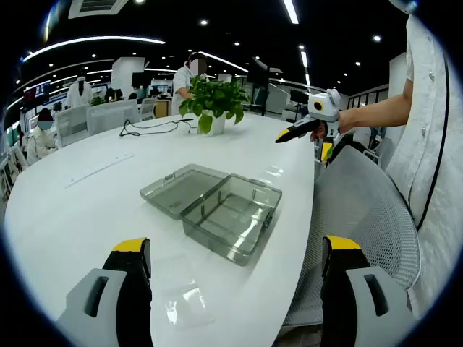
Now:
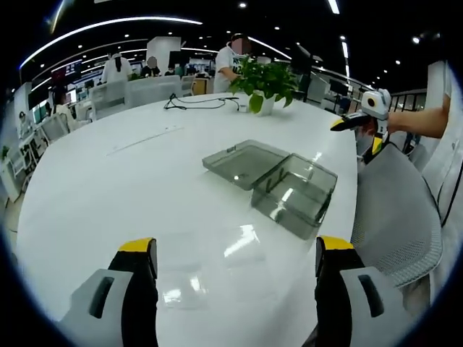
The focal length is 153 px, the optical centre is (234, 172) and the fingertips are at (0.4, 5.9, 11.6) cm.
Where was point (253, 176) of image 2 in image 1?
[184, 204]
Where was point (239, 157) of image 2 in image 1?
[178, 185]
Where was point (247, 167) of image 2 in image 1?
[183, 194]
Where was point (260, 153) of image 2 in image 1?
[201, 177]
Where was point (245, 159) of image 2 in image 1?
[184, 186]
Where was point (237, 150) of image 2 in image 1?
[177, 176]
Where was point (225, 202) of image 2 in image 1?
[160, 233]
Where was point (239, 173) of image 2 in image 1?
[172, 202]
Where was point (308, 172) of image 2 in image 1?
[250, 191]
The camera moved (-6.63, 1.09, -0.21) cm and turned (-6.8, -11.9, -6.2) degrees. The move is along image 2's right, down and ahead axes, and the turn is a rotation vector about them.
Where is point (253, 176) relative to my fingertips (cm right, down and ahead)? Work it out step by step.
In image 1: (184, 204)
Lens distortion: too large to triangulate
Estimated depth ≈ 26.7 cm
Right of the camera = (x − centre x) × depth / focal length = (253 − 234) × 26.7 / 153 = 3.3 cm
Down from the camera = (y − centre y) × depth / focal length = (176 − 172) × 26.7 / 153 = 0.7 cm
Offset = (right, down, depth) − fingertips = (3.3, 0.7, 26.7) − (0.4, 5.9, 11.6) = (2.9, -5.2, 15.1) cm
Is that point where the fingertips would close? no
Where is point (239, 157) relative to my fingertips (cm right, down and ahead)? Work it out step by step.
In image 1: (178, 185)
Lens distortion: too large to triangulate
Estimated depth ≈ 32.2 cm
Right of the camera ≈ 0.9 cm
Down from the camera ≈ -3.1 cm
Offset = (right, down, depth) − fingertips = (0.9, -3.1, 32.2) − (0.4, 5.9, 11.6) = (0.5, -9.0, 20.6) cm
Is that point where the fingertips would close? no
